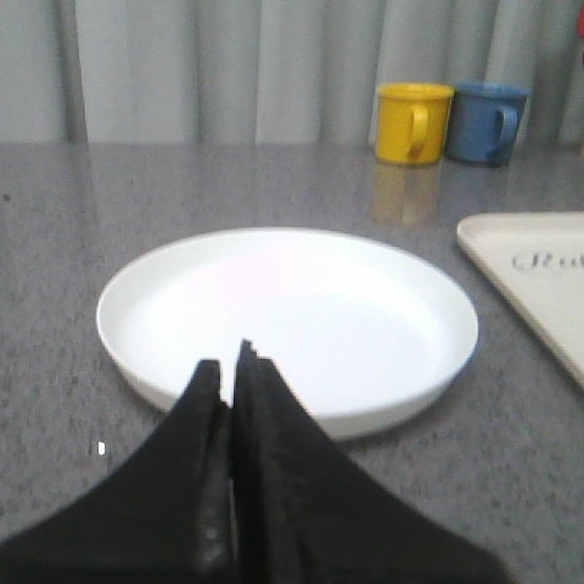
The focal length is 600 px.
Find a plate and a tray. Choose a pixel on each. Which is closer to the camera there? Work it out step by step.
Plate: at (368, 331), depth ≈ 31.2 cm
Tray: at (557, 264), depth ≈ 38.2 cm
Depths: 31.2 < 38.2
Answer: plate
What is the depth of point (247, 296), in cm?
35.1
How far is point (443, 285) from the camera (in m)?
0.32
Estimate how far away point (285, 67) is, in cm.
67.2
